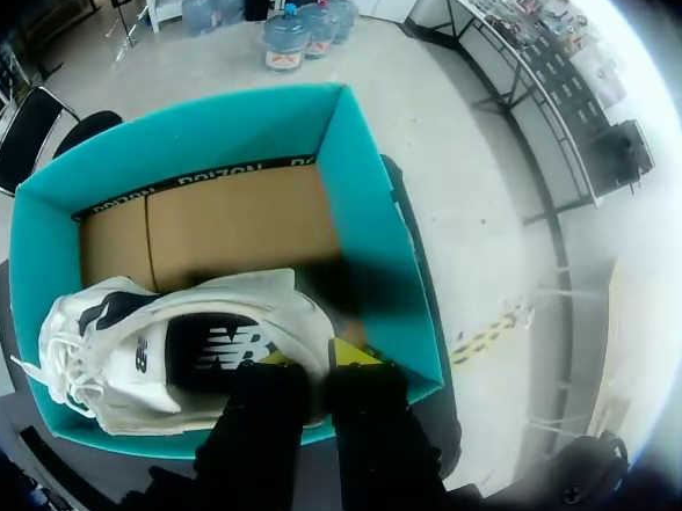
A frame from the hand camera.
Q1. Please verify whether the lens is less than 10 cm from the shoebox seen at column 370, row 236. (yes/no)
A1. No.

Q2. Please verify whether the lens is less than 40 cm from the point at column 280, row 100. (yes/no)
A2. Yes.

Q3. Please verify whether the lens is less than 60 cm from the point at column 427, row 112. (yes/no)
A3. No.

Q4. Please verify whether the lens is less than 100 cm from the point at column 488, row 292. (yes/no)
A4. No.

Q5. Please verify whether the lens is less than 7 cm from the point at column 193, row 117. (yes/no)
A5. No.

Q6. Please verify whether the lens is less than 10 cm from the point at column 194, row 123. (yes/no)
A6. No.

